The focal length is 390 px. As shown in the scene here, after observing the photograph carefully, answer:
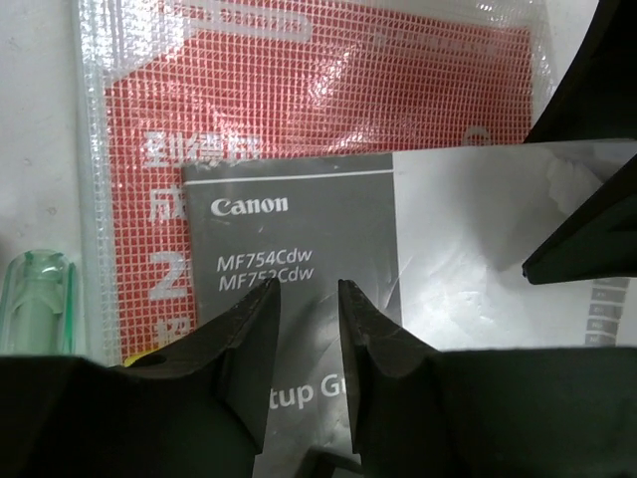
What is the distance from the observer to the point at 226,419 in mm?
74

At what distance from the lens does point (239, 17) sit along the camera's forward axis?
6.37 inches

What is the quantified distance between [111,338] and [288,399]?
0.238ft

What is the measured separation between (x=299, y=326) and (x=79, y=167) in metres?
0.10

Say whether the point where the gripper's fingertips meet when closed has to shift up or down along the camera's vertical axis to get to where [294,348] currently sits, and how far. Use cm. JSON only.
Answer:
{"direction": "down", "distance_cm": 2.6}

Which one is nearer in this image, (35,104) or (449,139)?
(35,104)

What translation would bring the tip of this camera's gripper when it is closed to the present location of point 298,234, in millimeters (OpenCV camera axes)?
(-4, -20, 10)

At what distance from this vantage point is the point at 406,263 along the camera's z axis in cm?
17.0

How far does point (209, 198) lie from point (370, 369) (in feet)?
0.35

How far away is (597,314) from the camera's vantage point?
176 mm

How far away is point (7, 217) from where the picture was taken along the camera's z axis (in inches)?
5.49

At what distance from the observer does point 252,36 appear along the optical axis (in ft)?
0.54

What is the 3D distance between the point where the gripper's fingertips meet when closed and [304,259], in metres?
0.01

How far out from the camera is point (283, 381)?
15.8 cm

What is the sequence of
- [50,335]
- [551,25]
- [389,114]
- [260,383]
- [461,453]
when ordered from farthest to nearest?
[551,25] > [389,114] > [50,335] > [260,383] > [461,453]

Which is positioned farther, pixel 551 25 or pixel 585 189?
pixel 551 25

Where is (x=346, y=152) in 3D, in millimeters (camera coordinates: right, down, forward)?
(12, -43, 183)

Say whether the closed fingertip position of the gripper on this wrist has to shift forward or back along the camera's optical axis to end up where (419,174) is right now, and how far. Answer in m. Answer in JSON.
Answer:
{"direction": "forward", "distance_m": 0.019}

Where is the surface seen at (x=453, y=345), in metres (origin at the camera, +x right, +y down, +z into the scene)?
(0.060, 0.046, 0.176)

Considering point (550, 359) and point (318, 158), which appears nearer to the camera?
point (550, 359)

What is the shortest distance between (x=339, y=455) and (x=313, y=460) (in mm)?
11

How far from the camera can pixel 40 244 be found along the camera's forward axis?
142 millimetres

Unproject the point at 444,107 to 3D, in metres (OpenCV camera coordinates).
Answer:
(0.062, -0.069, 0.196)

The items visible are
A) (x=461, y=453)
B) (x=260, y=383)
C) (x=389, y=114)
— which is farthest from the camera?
(x=389, y=114)

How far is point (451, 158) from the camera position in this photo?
0.17 m

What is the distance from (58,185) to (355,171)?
0.12 m

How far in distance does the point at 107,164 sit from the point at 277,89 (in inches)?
2.96
